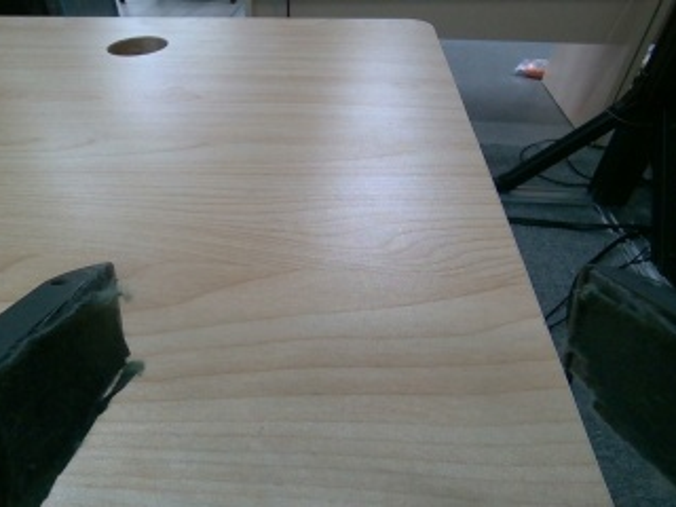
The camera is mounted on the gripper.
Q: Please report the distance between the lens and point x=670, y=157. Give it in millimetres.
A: Maybe 1139 millimetres.
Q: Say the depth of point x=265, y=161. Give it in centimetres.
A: Maybe 23.9 centimetres.
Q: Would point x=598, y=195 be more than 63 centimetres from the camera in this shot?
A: yes
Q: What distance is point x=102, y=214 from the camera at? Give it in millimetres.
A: Depth: 202 millimetres.
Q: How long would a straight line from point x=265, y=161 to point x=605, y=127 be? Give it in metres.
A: Around 1.305 metres, point to point.
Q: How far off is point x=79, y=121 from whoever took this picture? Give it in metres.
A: Point x=79, y=121 sits about 0.270 metres away.
